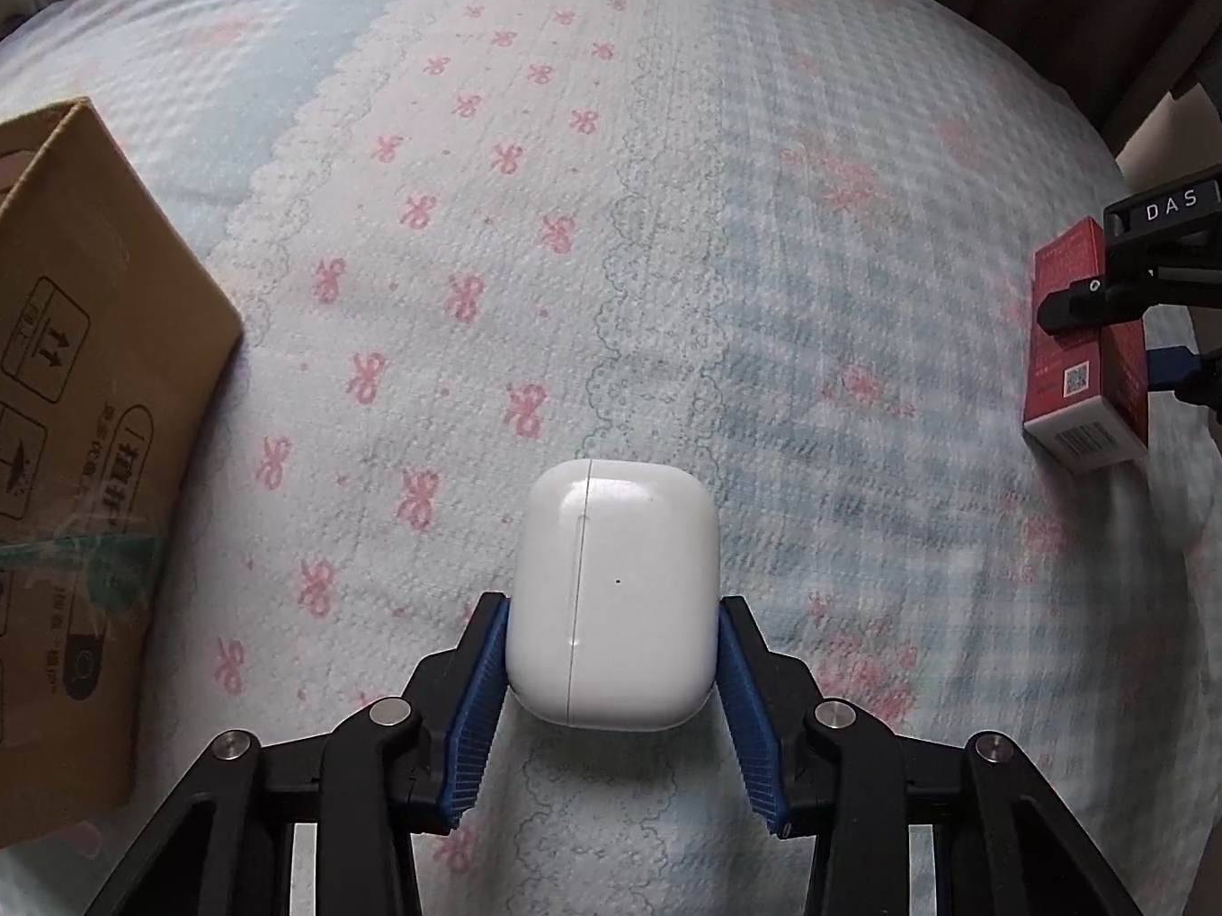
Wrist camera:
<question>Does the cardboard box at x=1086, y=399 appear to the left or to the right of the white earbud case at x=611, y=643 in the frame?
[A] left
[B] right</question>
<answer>B</answer>
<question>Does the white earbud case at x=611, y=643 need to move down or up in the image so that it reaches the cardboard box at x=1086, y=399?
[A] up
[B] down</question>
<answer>A</answer>
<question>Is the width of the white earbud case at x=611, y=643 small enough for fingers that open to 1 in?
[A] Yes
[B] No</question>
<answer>B</answer>
